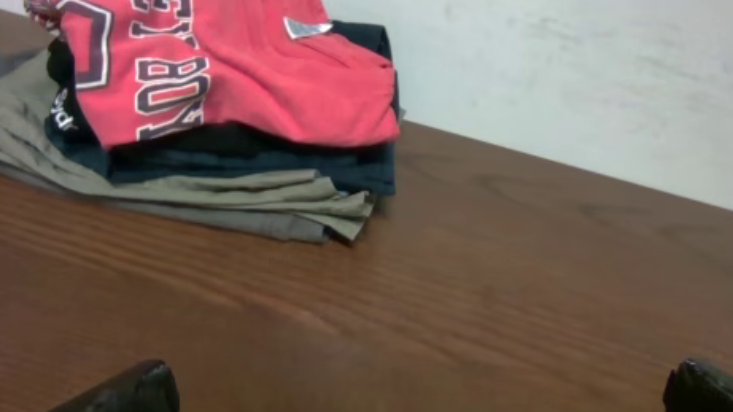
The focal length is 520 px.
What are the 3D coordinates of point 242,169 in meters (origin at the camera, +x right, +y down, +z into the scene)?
(-0.087, -0.026, 0.383)

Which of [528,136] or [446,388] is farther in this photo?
[528,136]

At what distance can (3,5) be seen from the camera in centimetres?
64.6

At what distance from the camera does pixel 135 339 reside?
0.296m

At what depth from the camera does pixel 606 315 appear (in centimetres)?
38.4

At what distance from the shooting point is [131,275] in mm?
335

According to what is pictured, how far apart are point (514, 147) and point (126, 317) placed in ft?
1.502

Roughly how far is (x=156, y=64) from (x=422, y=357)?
253 millimetres

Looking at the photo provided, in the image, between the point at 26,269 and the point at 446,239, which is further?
the point at 446,239

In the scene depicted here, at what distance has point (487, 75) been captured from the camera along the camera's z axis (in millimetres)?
576

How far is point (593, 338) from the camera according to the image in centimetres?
36.0

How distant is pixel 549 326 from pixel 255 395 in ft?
0.682

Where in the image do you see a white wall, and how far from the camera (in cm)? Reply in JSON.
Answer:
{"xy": [676, 46], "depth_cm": 52.0}

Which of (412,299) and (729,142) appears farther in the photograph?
(729,142)

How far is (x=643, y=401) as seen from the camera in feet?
1.042

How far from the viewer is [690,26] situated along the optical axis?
50.7cm

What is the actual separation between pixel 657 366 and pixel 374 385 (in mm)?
209

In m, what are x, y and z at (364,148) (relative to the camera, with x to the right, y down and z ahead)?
(0.000, -0.045, 0.405)
